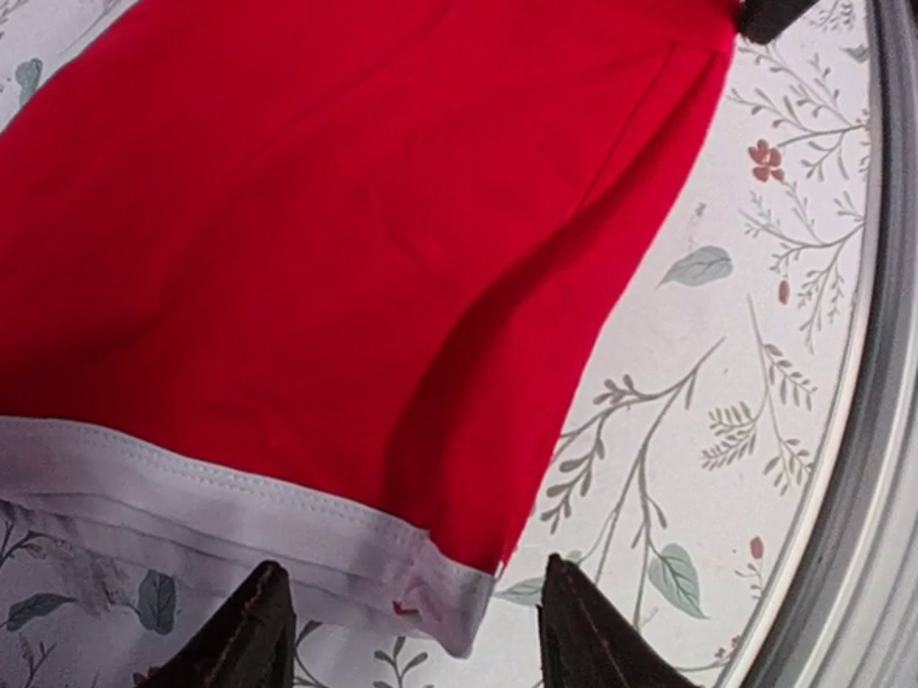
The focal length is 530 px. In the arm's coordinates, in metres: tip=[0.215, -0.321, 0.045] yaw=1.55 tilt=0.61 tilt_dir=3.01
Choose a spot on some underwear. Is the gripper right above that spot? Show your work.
Underwear: pixel (276, 279)
Spot straight below the gripper: (408, 545)
Offset right in the picture ≈ -0.034 m
Offset up in the picture ≈ 0.067 m
Picture right, in the arm's axes = (cos(yaw), sin(yaw)) = (cos(1.55), sin(1.55)) = (0.021, 1.000)
Picture up, in the arm's axes = (-sin(yaw), cos(yaw)) = (-1.000, 0.021)
Move = offset right × picture right + offset up × picture up = -0.034 × (0.021, 1.000) + 0.067 × (-1.000, 0.021) = (-0.068, -0.033) m
New position = tip + move = (0.215, -0.321) + (-0.068, -0.033) = (0.147, -0.354) m
Length of the move = √((-0.068)² + (-0.033)²) = 0.076 m
Lined up (within 0.02 m)? 0.076 ≥ 0.02, so no
